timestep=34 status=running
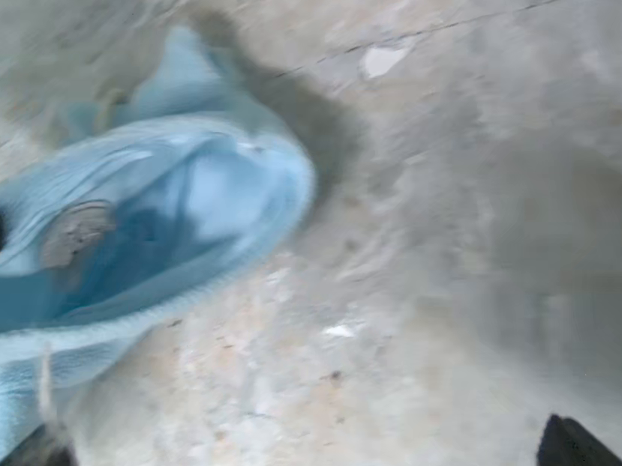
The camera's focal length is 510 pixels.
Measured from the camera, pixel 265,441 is 21.8cm away.
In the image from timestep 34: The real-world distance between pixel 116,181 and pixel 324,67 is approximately 10.7cm.
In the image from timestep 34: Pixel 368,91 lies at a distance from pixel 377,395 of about 11.9cm.
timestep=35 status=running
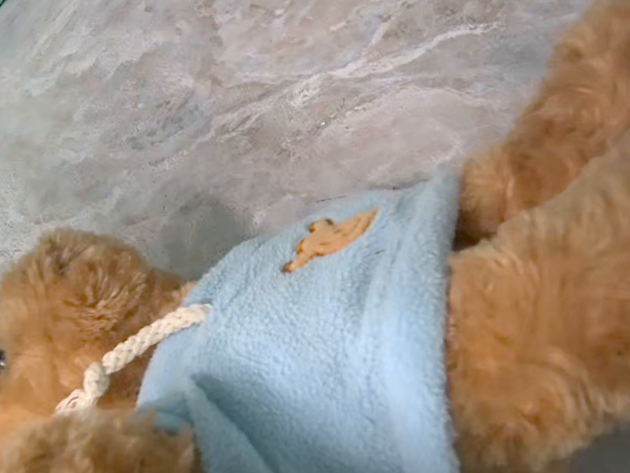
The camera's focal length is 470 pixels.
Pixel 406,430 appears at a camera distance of 10.5cm.
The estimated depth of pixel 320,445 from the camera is 11.4cm.
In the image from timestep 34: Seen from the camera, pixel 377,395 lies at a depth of 20.4cm.
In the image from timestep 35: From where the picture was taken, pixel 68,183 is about 34.4cm away.
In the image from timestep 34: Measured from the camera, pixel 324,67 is 23.3cm away.
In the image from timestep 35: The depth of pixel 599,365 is 10.4cm.
